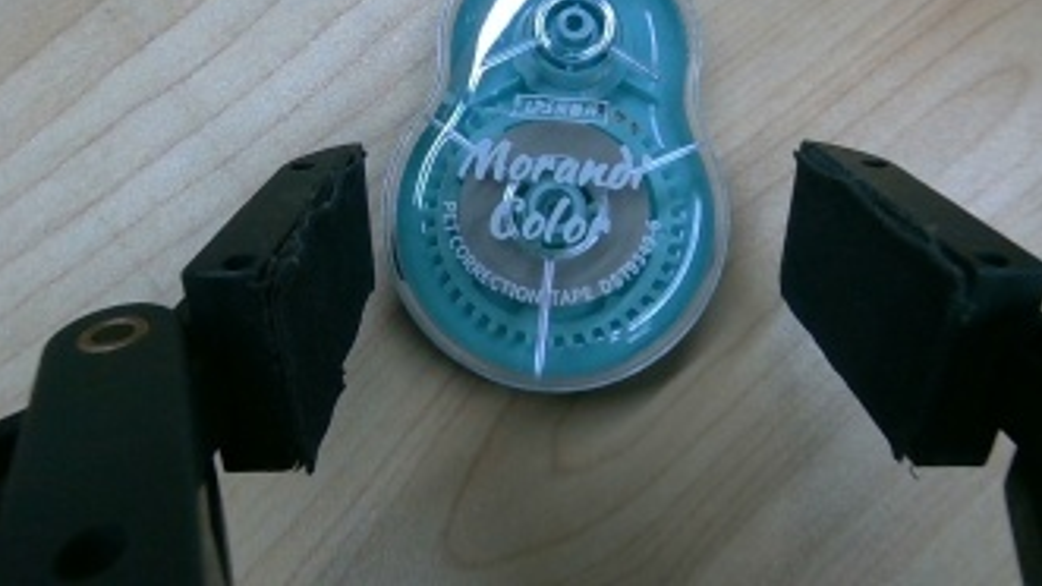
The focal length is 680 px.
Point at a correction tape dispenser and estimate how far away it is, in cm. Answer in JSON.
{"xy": [558, 127], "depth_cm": 10.3}
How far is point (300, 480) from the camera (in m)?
0.108
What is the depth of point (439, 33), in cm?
11.7
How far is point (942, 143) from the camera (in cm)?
11.6
